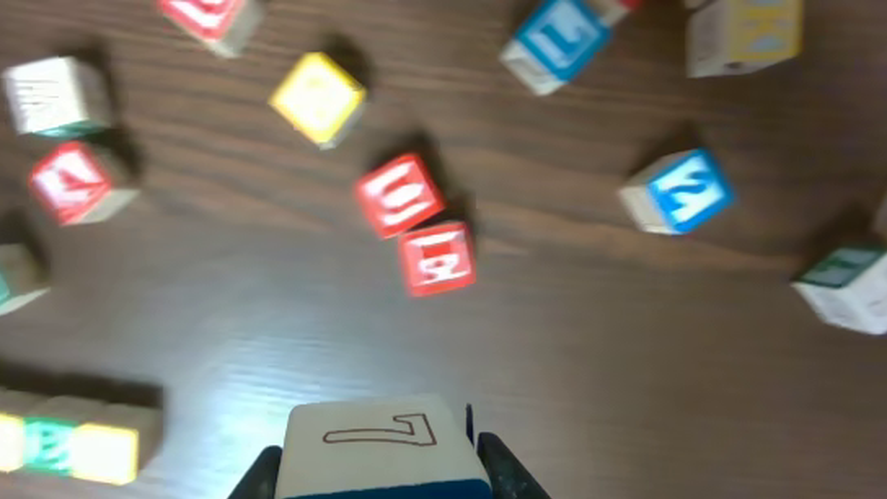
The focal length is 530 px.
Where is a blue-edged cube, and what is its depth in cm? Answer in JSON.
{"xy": [677, 193], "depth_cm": 24.2}
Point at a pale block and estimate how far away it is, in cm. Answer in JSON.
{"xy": [845, 286], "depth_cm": 24.7}
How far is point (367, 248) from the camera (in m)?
0.28
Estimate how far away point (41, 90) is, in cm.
24.4
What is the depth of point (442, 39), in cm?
26.4
